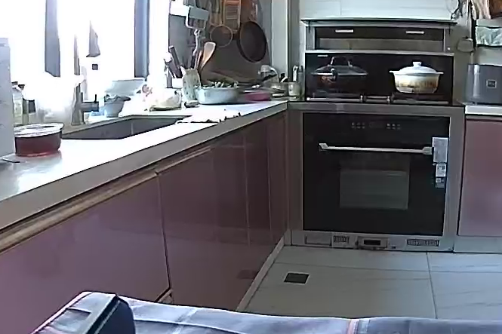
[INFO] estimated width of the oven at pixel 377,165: 83.6 centimeters
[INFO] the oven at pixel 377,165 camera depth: 239.1 centimeters
